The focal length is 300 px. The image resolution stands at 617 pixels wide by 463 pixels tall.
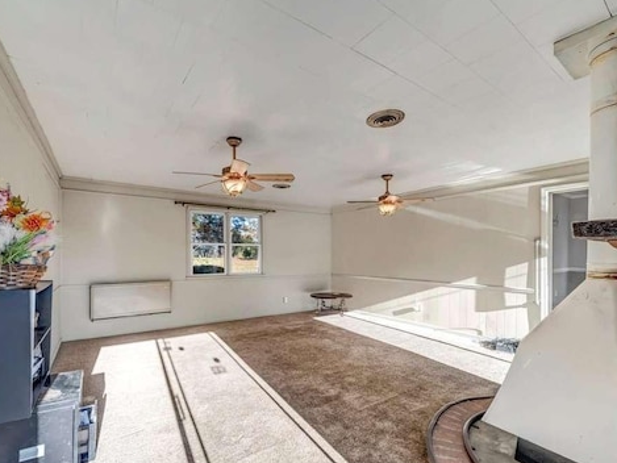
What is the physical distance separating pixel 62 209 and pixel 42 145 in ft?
5.79

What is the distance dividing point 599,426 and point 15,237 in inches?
119

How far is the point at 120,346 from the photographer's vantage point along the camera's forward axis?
13.9ft

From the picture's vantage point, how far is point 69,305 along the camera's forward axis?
440cm

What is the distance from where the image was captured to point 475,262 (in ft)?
17.4

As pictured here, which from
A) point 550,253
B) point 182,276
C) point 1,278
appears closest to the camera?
point 1,278

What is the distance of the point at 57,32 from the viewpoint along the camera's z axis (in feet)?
5.34

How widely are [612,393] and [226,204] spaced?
577cm

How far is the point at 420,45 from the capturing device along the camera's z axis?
193 cm

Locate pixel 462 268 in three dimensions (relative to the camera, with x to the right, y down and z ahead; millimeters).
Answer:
(2590, 675, 5480)

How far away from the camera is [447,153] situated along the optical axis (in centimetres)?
393

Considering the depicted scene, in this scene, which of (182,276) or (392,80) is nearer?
(392,80)

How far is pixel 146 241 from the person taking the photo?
17.1 feet

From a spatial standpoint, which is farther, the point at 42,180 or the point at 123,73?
the point at 42,180

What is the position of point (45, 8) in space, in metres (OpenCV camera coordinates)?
(-1.33, -1.11, 1.47)

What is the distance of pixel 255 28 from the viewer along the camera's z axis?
1695mm

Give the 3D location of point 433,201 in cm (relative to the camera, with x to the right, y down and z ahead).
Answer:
(222, -51, 585)

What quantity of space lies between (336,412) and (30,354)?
2.32m

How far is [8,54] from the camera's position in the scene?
1755 millimetres

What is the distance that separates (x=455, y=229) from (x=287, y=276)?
3.66 meters

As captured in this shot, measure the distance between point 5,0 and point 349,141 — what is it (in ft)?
9.08

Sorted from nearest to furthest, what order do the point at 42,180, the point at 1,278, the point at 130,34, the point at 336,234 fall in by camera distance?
the point at 1,278 < the point at 130,34 < the point at 42,180 < the point at 336,234
